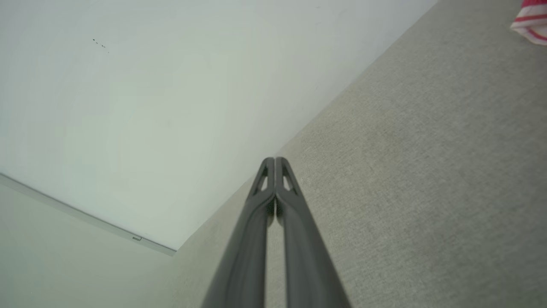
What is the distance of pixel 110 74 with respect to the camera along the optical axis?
537 mm

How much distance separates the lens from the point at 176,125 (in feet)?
2.058

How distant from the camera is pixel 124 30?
48.6cm

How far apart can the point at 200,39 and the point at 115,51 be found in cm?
21.5

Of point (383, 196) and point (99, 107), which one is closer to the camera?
point (383, 196)

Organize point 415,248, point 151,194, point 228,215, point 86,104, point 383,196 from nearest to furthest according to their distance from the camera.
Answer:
point 415,248, point 383,196, point 228,215, point 86,104, point 151,194

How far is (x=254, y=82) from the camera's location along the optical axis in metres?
0.581

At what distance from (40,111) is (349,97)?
871 millimetres

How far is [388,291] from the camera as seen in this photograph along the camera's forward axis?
0.490ft

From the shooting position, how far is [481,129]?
15.9 centimetres

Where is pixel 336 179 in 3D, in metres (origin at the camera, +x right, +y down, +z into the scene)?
(0.079, 0.034, 0.257)

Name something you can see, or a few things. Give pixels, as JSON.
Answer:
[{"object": "garment", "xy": [532, 21]}]

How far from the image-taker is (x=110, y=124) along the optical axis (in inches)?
24.53

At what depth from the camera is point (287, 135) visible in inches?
26.04

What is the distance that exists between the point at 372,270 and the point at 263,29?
540 mm

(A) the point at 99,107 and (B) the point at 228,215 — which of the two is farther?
(A) the point at 99,107

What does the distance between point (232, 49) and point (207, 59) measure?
0.073 m

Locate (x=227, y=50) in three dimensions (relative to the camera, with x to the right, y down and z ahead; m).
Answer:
(-0.114, -0.263, 0.540)
